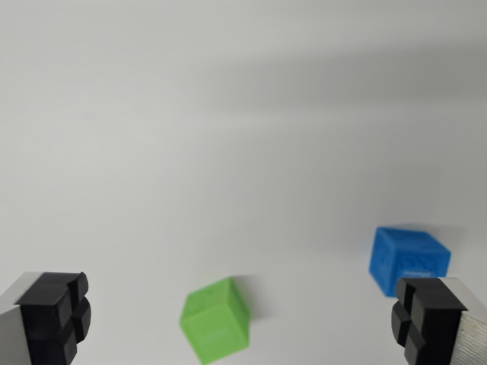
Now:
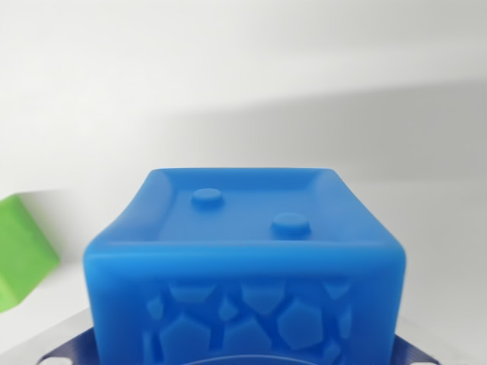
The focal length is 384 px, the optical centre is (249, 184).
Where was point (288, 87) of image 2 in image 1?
[396, 222]
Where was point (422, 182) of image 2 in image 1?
[472, 274]
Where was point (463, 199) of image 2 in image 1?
out of view
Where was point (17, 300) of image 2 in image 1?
[248, 343]
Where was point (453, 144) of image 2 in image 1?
out of view
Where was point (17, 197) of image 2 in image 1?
[232, 279]
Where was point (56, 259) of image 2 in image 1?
[250, 316]
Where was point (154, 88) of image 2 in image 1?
[320, 222]
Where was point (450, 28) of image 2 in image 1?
out of view
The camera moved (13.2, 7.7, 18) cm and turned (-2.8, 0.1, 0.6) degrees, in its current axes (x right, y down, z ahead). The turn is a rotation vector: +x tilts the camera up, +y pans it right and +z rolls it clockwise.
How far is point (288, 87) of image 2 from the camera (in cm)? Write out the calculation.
In image 1: (396, 222)
Lens distortion: small
Corrected for the turn = (396, 222) rotated by (2.8, -0.1, -0.6) degrees = (395, 202)
Parallax in y = 202 - 87 = 115 px
Pixels from centre = 202 - 184 = 18 px
Depth = (focal length * move down - pixels from centre * move ahead) / parallax = (384 * 7.7 - 18 * 18) / 115 = (2956.8 - 324) / 115 = 2632.8 / 115 = 22.9 cm
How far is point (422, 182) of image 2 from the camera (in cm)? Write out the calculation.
In image 1: (472, 274)
Lens distortion: small
Corrected for the turn = (472, 274) rotated by (2.8, -0.1, -0.6) degrees = (470, 252)
Parallax in y = 252 - 182 = 70 px
Pixels from centre = 252 - 184 = 68 px
Depth = (focal length * move down - pixels from centre * move ahead) / parallax = (384 * 7.7 - 68 * 18) / 70 = (2956.8 - 1224) / 70 = 1732.8 / 70 = 24.8 cm
